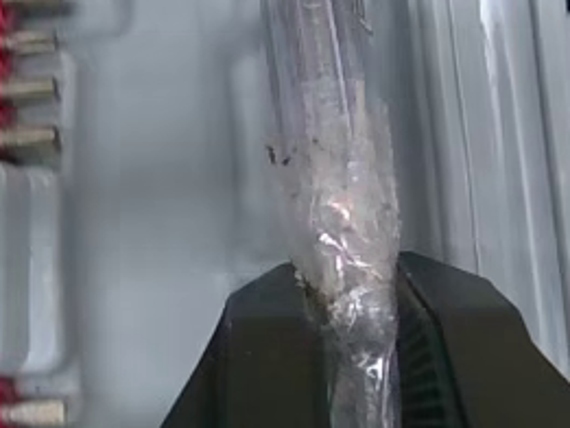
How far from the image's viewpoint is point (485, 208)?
11.3 cm

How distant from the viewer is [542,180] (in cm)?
11.6

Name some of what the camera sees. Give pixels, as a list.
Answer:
- clear-handled screwdriver [317, 49]

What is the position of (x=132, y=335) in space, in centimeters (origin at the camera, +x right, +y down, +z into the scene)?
(-2.1, 1.7, 11.8)

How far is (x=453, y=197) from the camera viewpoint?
0.113 m

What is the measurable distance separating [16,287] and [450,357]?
6.5 centimetres

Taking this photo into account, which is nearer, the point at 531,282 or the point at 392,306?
the point at 392,306

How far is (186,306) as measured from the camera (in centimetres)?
11.8

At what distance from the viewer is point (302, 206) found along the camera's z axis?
0.096 m

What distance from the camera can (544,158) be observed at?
0.117 m

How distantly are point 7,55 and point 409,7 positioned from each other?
59 millimetres

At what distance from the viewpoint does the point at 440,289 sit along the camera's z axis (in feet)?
0.283

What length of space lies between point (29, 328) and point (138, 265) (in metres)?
0.017

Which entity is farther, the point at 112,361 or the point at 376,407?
the point at 112,361

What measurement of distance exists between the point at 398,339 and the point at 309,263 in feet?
0.041

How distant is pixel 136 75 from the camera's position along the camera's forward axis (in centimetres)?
12.7

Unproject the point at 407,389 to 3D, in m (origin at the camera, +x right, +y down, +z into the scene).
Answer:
(0.012, 0.018, 0.087)
